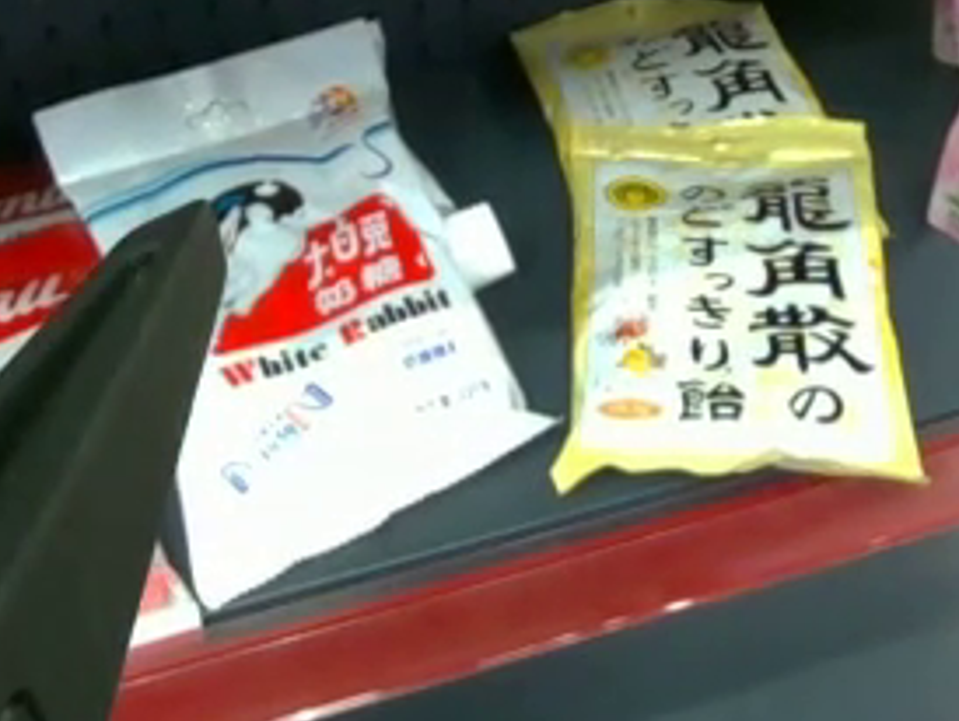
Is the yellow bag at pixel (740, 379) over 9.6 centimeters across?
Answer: yes
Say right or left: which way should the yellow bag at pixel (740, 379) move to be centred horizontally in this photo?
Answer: left
